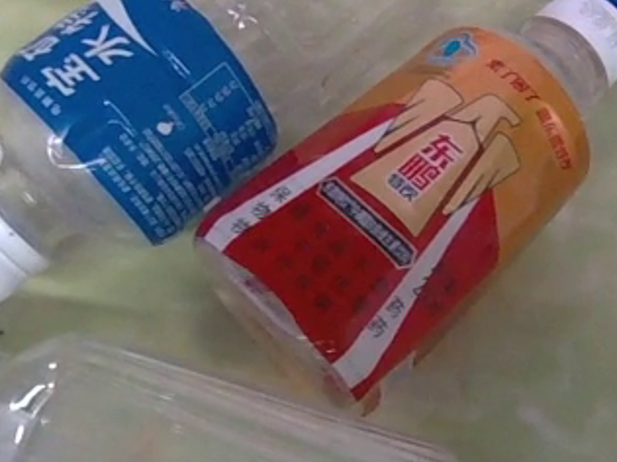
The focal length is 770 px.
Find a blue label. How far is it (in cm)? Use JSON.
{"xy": [132, 79], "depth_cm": 18.3}
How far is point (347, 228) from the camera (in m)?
0.171
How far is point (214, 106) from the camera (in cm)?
19.1
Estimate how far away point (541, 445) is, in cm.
20.7
